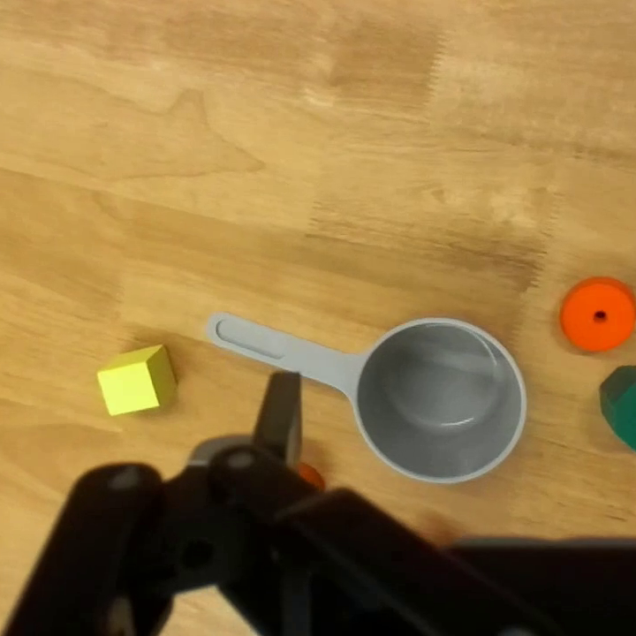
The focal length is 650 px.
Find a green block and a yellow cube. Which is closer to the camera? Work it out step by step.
Green block: pixel (625, 389), depth ≈ 32.9 cm
Yellow cube: pixel (134, 378), depth ≈ 38.6 cm
Compare the depths: 32.9 < 38.6
Closer: green block
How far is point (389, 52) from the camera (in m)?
0.35
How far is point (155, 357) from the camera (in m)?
0.40
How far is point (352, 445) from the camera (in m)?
0.40
